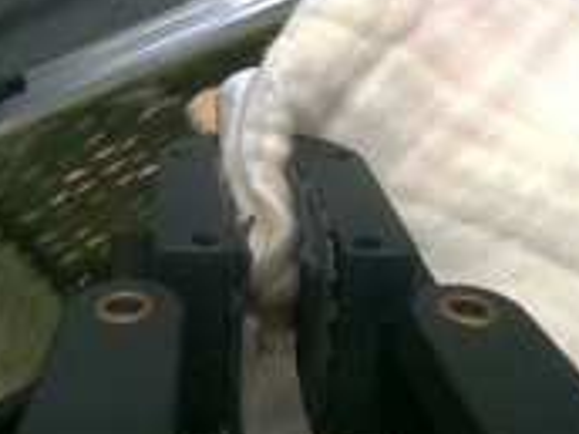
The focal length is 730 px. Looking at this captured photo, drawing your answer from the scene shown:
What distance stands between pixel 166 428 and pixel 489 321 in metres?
0.035

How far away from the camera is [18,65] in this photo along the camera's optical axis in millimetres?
1266

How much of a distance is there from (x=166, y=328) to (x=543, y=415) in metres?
0.035

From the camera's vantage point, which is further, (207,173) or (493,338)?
(207,173)

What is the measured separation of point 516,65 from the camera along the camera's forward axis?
0.146 m

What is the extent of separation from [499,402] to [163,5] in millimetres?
1292

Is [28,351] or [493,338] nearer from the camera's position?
[493,338]

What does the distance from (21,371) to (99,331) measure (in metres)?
0.184

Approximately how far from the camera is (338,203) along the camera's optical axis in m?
0.093

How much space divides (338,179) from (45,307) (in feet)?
0.703

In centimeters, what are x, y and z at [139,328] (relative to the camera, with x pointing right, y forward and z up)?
(-1.5, 7.3, -1.1)

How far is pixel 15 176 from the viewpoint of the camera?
24.5cm

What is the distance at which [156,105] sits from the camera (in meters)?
0.238

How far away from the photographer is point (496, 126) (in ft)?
0.467

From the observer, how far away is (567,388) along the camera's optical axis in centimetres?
6.6

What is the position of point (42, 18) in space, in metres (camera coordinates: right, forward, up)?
(-0.457, 1.307, 0.368)

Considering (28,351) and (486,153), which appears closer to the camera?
(486,153)

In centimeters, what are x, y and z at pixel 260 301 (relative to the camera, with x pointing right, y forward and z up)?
(-0.4, 10.1, -1.2)

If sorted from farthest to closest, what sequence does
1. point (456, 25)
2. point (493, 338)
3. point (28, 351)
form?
1. point (28, 351)
2. point (456, 25)
3. point (493, 338)

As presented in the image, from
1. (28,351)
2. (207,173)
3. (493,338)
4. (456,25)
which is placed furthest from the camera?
(28,351)

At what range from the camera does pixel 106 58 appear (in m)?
1.236

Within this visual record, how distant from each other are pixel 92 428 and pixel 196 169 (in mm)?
50

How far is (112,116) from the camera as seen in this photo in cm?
23.7
